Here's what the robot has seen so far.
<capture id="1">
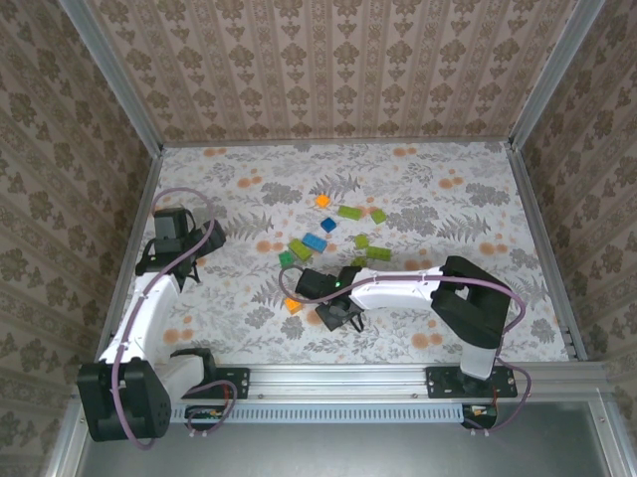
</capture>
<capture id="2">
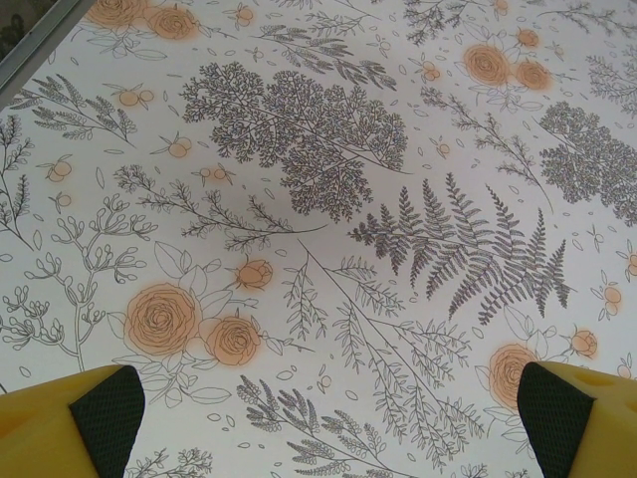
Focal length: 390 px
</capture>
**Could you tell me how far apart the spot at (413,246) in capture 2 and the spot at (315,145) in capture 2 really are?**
9.3 cm

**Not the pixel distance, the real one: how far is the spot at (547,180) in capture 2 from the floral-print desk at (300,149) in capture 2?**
18.7 cm

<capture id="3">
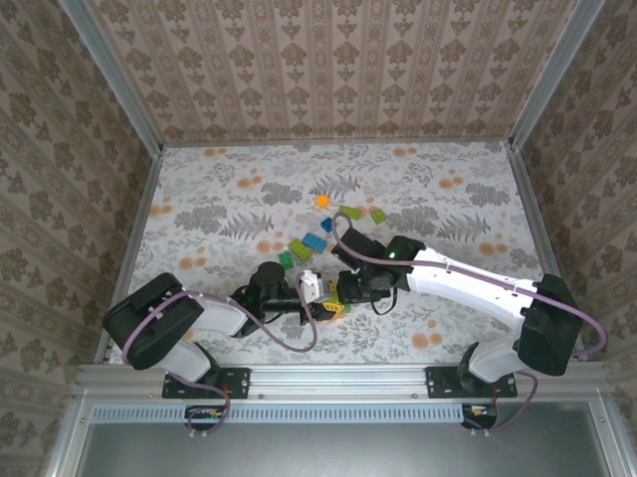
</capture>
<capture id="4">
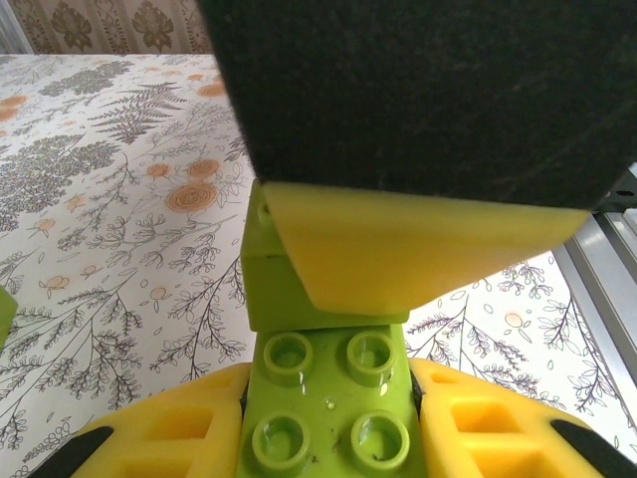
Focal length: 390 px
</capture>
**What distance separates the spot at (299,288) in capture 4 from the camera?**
7.2 cm

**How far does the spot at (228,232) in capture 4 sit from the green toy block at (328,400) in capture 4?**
21.2 cm

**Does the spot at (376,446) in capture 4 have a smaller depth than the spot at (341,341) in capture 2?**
yes

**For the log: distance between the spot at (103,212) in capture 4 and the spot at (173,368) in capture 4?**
15.8 cm

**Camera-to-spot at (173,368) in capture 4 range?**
19.3 cm

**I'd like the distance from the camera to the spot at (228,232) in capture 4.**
26.9 cm

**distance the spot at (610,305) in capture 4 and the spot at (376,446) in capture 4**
21.3 cm

